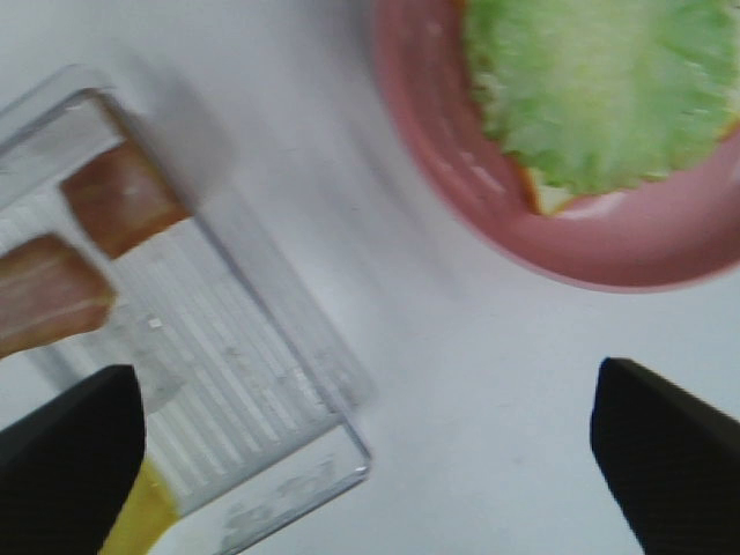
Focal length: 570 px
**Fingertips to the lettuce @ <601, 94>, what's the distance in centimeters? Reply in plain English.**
Estimated at 18.5cm.

